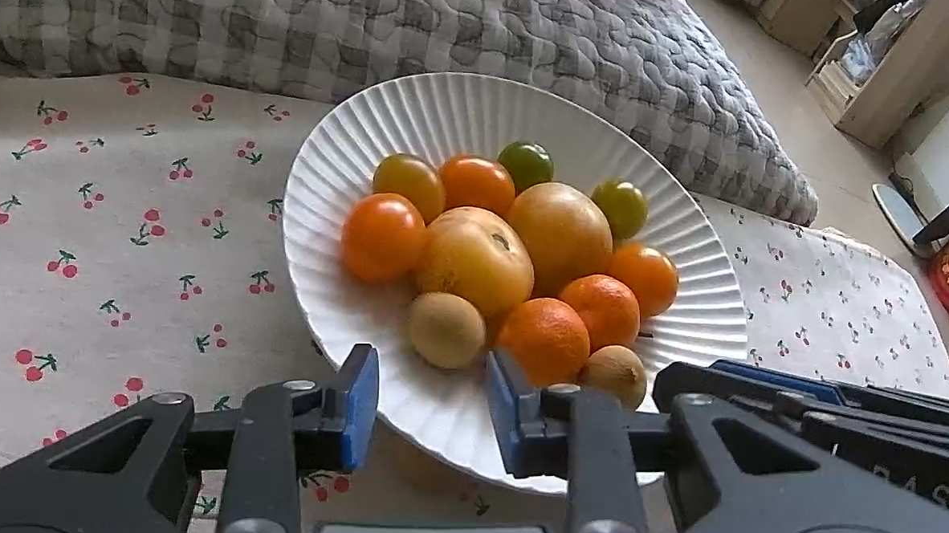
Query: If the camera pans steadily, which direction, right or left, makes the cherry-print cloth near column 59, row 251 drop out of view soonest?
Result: right
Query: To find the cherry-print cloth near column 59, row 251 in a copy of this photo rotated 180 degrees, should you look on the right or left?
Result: right
